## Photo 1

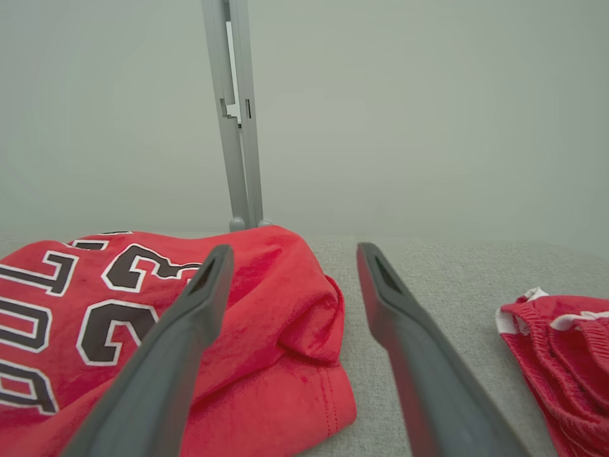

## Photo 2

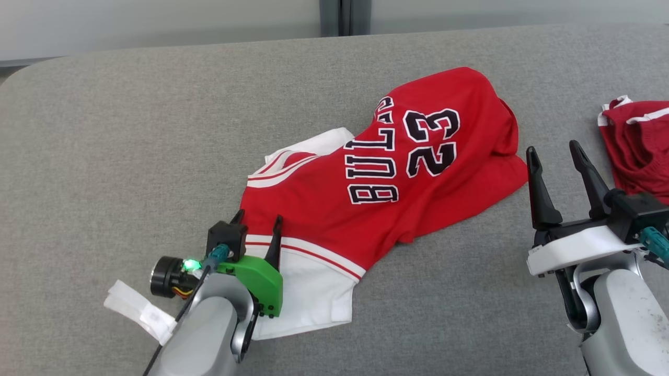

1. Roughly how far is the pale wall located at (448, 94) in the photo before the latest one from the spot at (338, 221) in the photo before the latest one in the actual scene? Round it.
Close to 12 inches.
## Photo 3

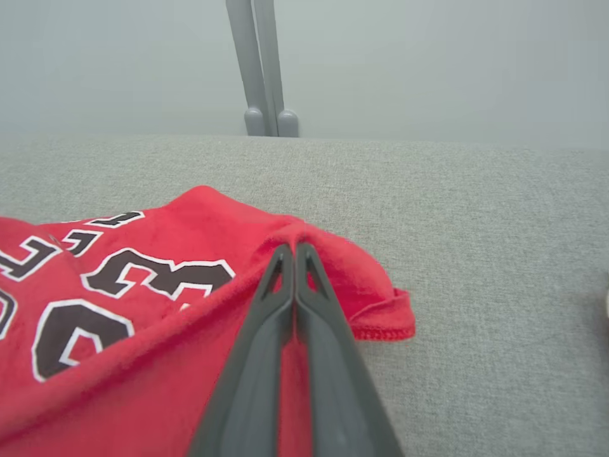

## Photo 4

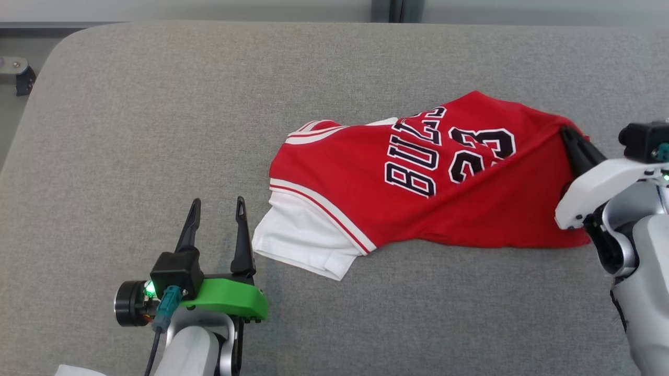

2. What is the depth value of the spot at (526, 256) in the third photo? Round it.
Approximately 8 inches.
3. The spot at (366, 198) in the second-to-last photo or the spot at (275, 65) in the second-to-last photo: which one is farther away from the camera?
the spot at (275, 65) in the second-to-last photo
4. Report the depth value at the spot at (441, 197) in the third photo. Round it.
10 inches.
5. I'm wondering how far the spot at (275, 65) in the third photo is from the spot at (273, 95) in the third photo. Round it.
It's about 2 inches.
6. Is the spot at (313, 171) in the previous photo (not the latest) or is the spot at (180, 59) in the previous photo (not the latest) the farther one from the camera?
The spot at (180, 59) in the previous photo (not the latest), I'd say.
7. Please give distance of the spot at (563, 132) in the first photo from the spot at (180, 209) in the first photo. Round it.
~31 inches
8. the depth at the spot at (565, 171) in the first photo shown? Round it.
I'd say 25 inches.
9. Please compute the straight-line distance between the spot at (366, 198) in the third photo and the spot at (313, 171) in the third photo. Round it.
roughly 2 inches
